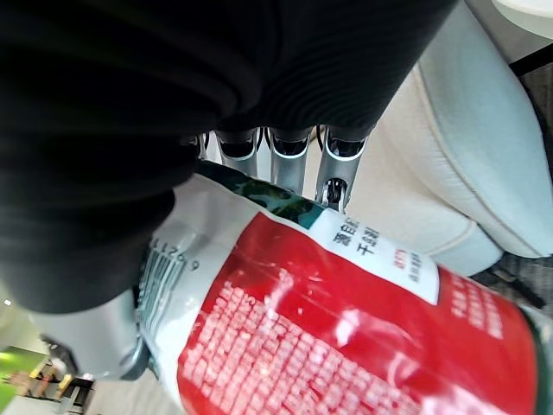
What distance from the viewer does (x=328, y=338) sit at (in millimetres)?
65

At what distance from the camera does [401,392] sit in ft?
0.198

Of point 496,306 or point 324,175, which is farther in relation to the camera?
point 324,175

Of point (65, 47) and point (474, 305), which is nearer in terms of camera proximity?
point (65, 47)

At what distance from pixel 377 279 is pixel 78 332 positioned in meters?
0.082

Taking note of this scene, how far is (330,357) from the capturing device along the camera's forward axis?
6.4cm

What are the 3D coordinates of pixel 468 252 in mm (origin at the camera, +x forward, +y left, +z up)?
(423, -326, -57)

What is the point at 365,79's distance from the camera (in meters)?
0.063

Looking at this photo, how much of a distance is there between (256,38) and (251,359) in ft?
0.231

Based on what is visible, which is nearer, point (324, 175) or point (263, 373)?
point (263, 373)

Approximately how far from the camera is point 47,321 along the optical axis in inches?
2.54

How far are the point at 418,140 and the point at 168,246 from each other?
32.3 cm

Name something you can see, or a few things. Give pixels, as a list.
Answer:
- water bottle (346, 329)

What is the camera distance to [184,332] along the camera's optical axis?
0.232 feet

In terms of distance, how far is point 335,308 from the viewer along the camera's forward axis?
6.8 centimetres

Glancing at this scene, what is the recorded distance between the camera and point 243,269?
7.4 cm

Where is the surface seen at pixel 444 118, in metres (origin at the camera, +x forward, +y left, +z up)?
(0.340, -0.231, 0.130)
